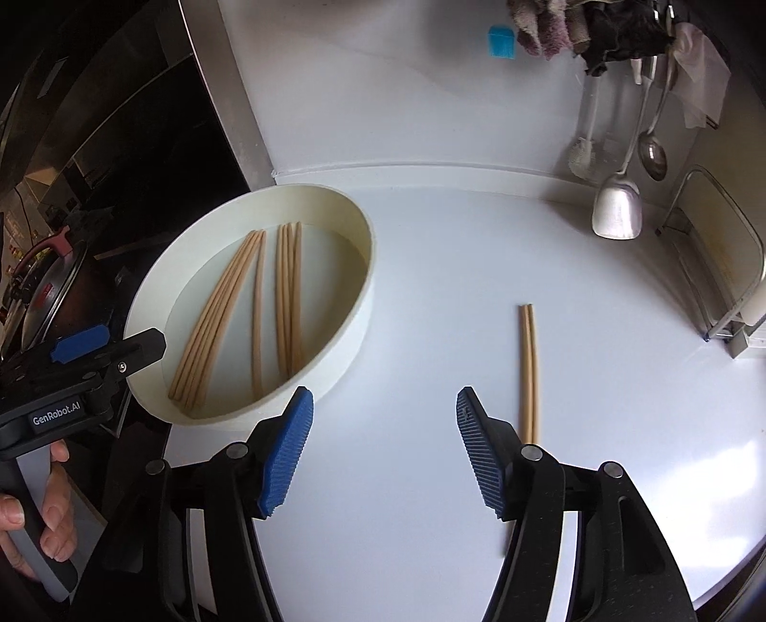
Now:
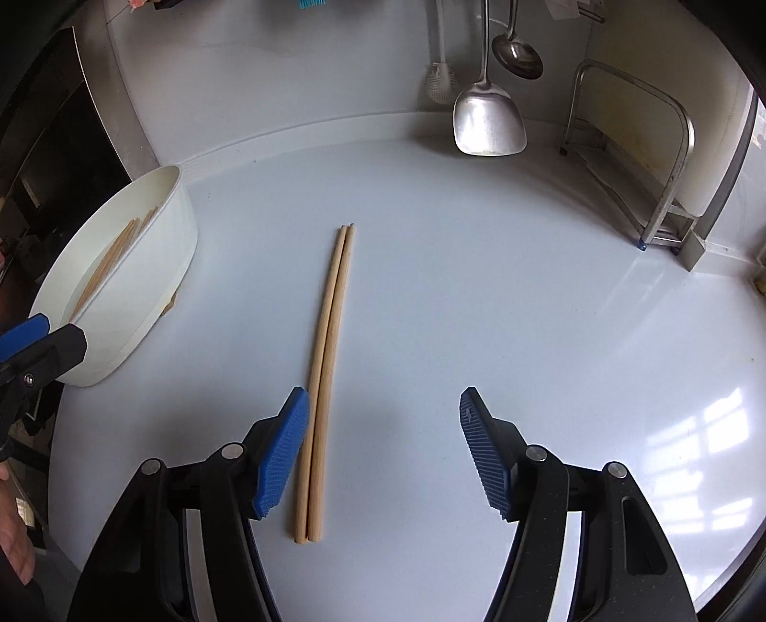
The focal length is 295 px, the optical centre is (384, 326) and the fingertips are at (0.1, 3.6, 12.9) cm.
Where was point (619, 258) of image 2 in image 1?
[686, 344]
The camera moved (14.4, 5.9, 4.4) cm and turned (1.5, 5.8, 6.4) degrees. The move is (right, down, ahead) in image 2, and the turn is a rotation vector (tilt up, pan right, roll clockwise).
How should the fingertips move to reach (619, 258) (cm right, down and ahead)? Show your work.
Same point in image 1: (686, 344)
Lens distortion: too large to triangulate
Depth ≈ 20.7 cm
Right of the camera ≈ 22.1 cm
Down from the camera ≈ -6.4 cm
From the fingertips = (right, down, depth) − fingertips = (22.1, -6.4, 20.7) − (0.1, 3.6, 12.9) = (22.0, -10.0, 7.8) cm
Between the fingers? no
